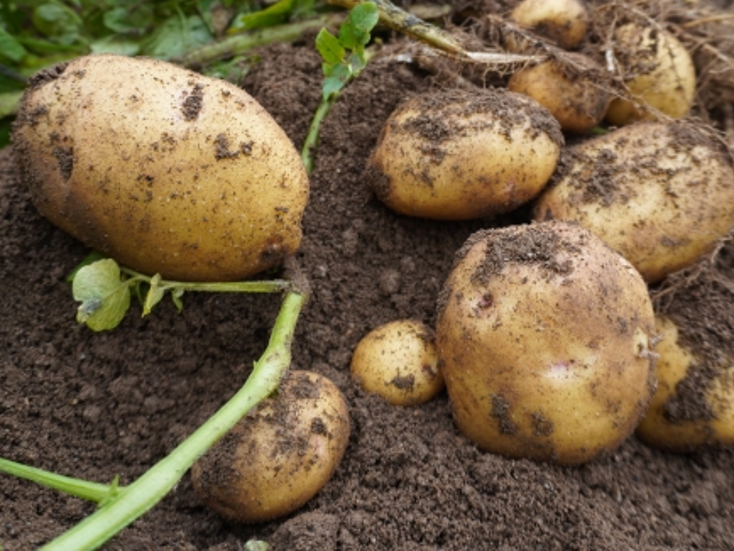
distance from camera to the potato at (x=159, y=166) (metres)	0.358
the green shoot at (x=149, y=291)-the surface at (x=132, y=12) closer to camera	green shoot at (x=149, y=291)
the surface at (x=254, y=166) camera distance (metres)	0.370
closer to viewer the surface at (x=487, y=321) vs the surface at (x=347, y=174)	surface at (x=487, y=321)
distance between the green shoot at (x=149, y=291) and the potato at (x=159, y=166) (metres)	0.044
